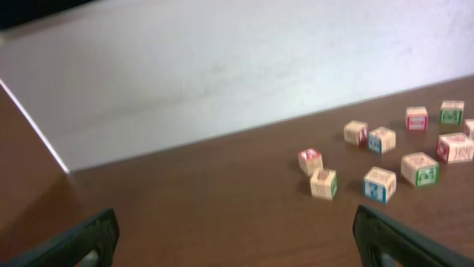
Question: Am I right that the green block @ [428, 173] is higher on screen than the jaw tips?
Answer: yes

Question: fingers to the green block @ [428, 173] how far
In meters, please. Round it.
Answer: 0.34

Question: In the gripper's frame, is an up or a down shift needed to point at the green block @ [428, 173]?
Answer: down

